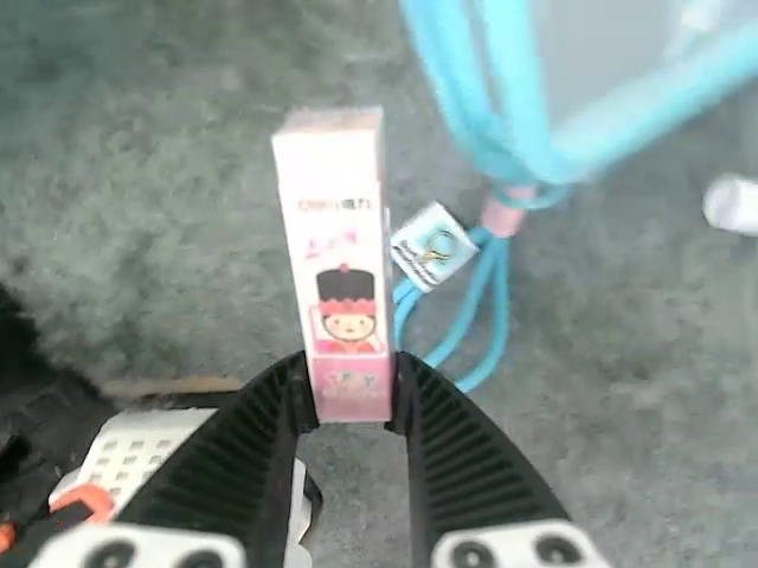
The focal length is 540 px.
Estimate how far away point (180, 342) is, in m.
0.227
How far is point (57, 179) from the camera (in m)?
0.203
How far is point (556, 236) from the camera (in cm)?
22.5
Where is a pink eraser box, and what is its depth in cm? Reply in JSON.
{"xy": [327, 150], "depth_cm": 8.7}
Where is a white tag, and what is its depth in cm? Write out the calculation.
Pixel: (432, 245)
Edges: (404, 271), (457, 223)
Size in the image = √((457 − 404)² + (271 − 223)²) = 72 px
Actual size ≈ 3.0 cm
Distance from the camera = focal length × actual size / size in the image = 540 × 3.0 / 72 = 22.5 cm
